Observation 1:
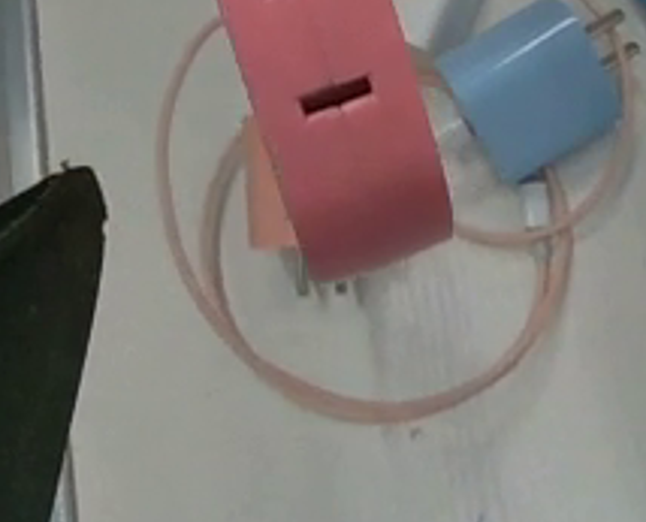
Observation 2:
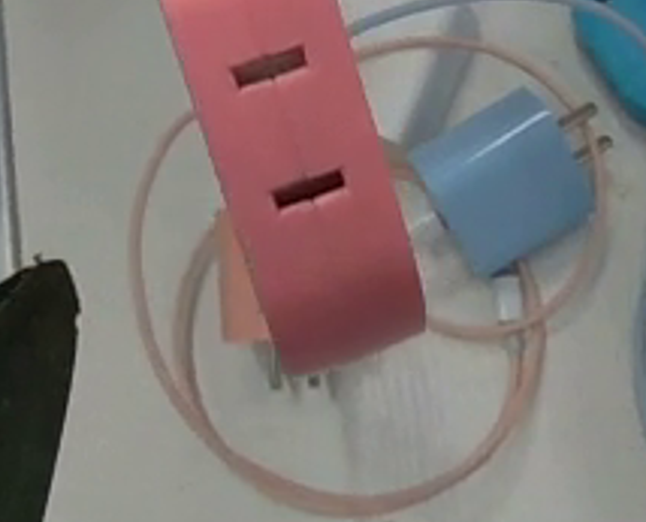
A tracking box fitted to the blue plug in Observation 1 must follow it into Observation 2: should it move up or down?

Down.

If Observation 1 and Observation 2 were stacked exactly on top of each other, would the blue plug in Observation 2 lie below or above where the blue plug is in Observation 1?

Below.

